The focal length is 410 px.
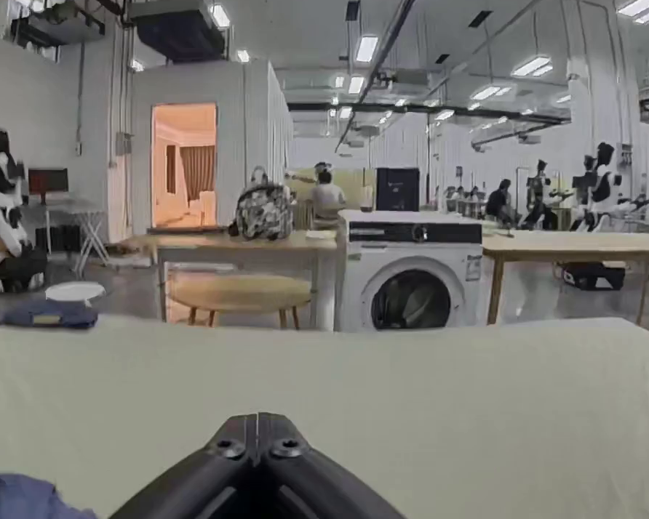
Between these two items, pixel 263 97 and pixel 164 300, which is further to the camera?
pixel 263 97

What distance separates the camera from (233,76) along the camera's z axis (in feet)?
20.391

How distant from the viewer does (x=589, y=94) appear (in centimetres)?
571.6

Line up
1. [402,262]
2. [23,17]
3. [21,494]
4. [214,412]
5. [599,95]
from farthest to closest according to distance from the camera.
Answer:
1. [599,95]
2. [23,17]
3. [402,262]
4. [214,412]
5. [21,494]

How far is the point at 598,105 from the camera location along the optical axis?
18.534 ft

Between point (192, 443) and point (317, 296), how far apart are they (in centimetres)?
142.2

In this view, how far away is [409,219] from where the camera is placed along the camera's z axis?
67.20 inches

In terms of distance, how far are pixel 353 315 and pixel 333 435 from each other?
3.549 feet

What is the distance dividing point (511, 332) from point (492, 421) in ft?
1.751

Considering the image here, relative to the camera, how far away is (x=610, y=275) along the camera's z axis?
12.710 ft

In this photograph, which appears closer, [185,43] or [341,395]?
[341,395]

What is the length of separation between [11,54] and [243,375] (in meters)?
5.889

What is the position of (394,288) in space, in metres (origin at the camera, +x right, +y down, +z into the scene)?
(0.303, 0.127, 1.772)

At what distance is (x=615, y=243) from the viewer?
6.363ft

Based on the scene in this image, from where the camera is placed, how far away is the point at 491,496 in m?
0.510

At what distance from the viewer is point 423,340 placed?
1.139 m

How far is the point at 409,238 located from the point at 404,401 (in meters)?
0.976

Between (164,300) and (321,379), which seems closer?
(321,379)

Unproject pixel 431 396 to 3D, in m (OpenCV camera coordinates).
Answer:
(0.224, 0.279, 0.814)

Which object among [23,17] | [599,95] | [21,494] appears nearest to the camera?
[21,494]

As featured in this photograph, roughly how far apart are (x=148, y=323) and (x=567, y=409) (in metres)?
1.101

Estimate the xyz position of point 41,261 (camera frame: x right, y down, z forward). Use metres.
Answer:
(-2.622, 0.048, 3.247)

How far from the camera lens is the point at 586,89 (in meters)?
5.765
